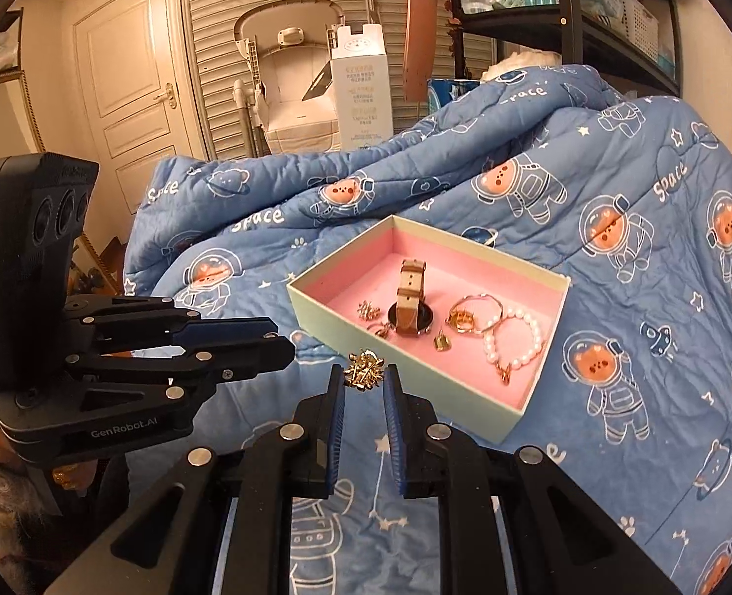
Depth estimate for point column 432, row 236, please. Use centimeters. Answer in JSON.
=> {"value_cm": 30.5}
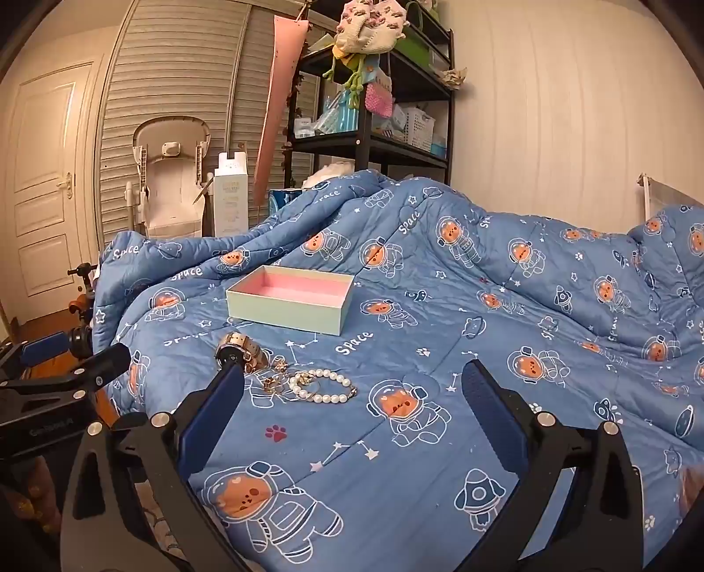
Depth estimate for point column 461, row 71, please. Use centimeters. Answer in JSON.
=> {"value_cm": 105.2}
